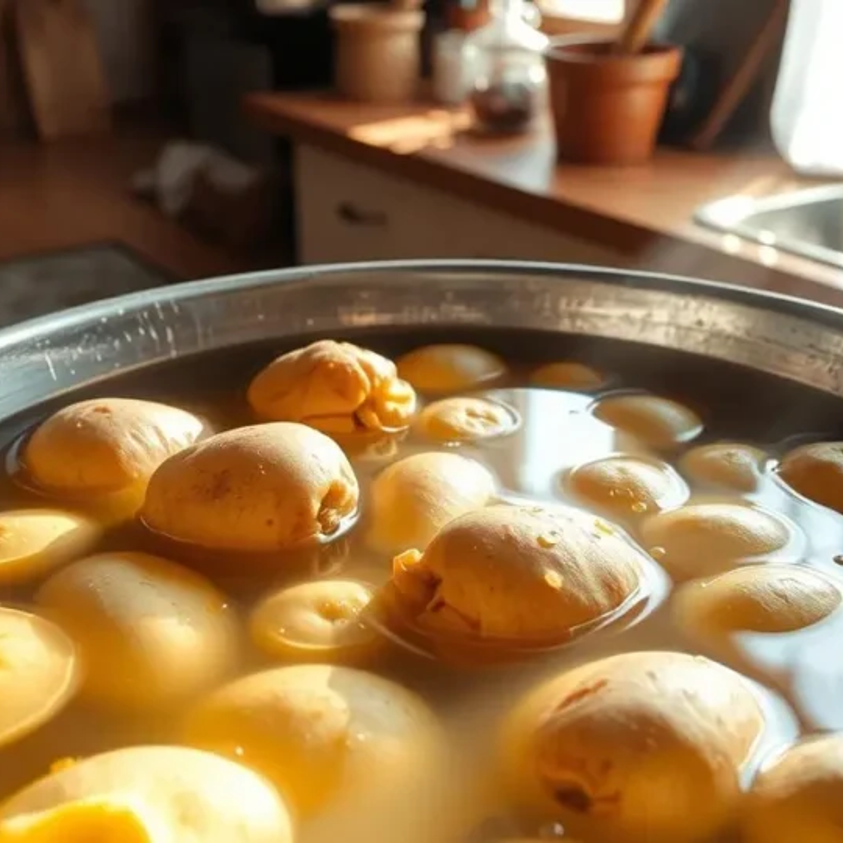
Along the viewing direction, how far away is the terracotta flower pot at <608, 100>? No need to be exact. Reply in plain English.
8 ft from the camera.
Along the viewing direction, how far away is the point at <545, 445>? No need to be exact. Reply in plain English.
5 ft from the camera.
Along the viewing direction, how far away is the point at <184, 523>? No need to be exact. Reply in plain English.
5 ft from the camera.
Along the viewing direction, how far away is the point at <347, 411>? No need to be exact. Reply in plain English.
5 ft from the camera.
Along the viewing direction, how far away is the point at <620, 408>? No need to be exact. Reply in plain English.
5 ft from the camera.
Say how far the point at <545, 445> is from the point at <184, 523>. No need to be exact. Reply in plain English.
Straight line: 1 ft.
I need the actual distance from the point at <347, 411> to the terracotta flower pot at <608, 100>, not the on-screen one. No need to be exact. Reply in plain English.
~3 ft
